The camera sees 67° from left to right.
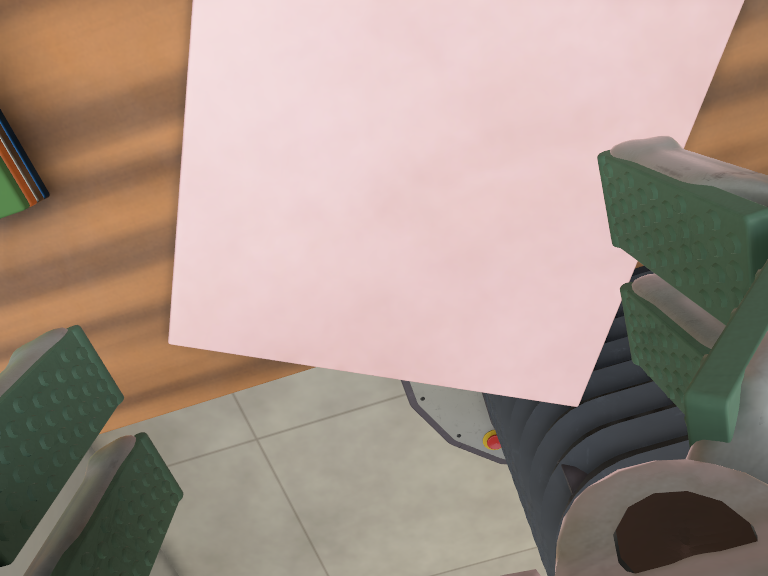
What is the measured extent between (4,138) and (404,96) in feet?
0.751

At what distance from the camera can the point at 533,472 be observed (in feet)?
1.720

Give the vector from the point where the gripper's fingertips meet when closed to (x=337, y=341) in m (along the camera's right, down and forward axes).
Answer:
(-0.028, 0.025, 0.269)

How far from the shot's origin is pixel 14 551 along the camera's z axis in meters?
0.091

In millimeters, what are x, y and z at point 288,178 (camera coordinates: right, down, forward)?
(-58, -67, 350)

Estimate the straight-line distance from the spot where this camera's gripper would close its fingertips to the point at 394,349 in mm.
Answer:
275

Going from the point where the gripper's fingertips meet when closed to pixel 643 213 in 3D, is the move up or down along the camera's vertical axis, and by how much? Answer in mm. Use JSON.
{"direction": "up", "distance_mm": 25}

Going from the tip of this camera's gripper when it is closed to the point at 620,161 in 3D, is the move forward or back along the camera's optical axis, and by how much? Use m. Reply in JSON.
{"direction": "back", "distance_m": 0.023}

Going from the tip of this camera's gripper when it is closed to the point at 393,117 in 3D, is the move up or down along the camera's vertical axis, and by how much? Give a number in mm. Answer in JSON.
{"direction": "up", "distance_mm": 112}

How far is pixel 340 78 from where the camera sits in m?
0.329

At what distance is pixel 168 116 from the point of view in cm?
33.8

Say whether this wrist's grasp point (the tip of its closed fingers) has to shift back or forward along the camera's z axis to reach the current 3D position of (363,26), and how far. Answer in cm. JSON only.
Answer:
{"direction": "forward", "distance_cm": 19.0}

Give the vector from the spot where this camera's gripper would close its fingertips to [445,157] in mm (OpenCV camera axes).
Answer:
(41, -91, 221)

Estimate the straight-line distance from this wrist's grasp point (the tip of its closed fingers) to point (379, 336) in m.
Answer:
0.270

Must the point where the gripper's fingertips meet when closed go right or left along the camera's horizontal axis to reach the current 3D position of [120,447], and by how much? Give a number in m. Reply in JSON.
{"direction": "left", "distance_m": 0.055}

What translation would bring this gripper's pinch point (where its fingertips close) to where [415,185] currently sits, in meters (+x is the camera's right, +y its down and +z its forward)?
(0.023, -0.075, 0.227)

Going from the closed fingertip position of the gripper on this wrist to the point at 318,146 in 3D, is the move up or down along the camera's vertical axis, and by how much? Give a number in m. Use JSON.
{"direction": "up", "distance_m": 0.097}

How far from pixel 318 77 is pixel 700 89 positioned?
0.225m

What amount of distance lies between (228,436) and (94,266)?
108.8 centimetres

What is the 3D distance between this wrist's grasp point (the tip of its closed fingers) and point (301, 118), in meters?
0.240
